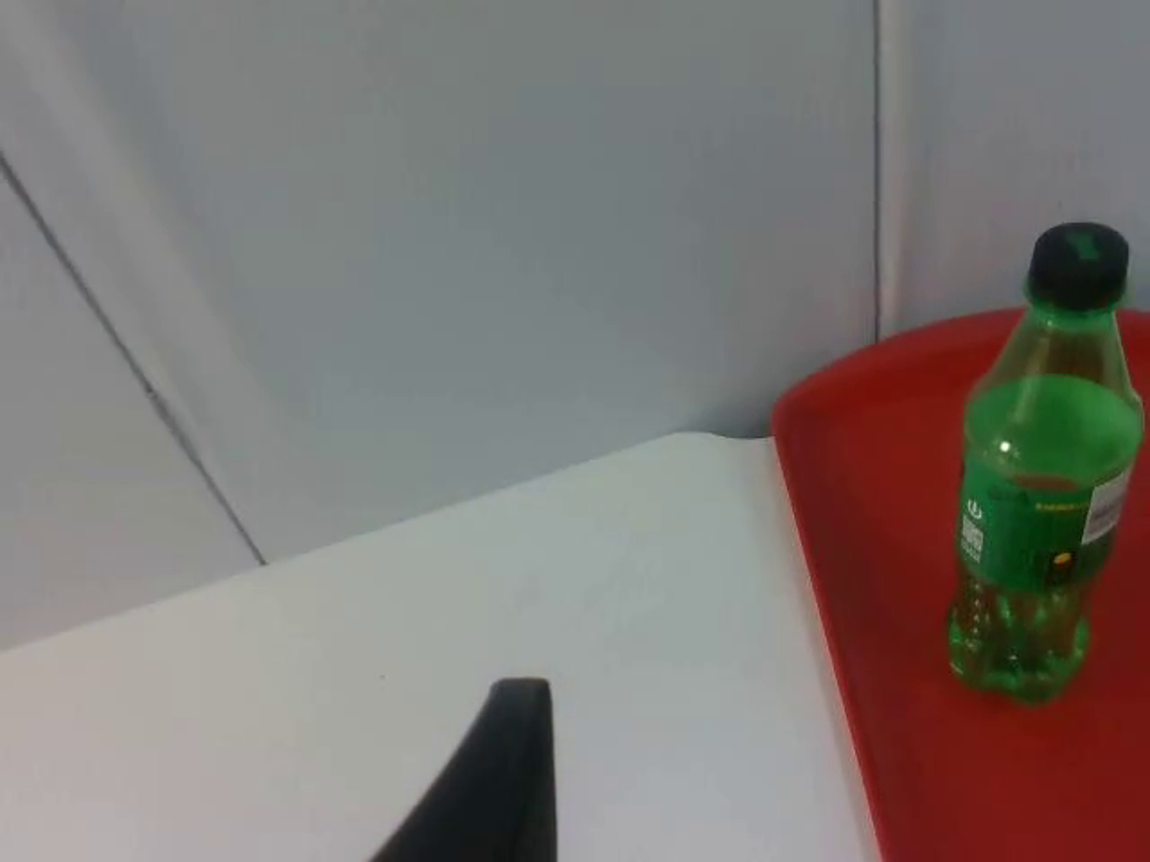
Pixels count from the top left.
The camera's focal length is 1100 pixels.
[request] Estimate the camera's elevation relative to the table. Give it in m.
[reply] 0.476
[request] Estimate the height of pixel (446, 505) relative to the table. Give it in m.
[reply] 0.000
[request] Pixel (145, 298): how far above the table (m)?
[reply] 0.203
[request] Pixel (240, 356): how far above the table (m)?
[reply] 0.155
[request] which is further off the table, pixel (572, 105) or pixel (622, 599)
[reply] pixel (572, 105)
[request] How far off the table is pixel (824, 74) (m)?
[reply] 0.209
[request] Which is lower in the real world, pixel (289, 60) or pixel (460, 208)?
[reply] pixel (460, 208)
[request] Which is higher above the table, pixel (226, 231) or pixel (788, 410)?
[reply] pixel (226, 231)
